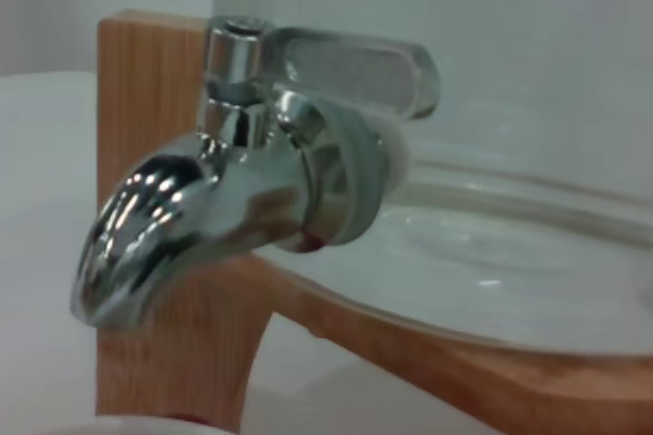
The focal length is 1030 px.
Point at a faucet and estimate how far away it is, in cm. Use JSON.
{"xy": [288, 163], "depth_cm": 19.5}
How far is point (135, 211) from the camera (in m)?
0.184
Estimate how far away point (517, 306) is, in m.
0.208
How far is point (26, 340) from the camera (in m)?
0.394
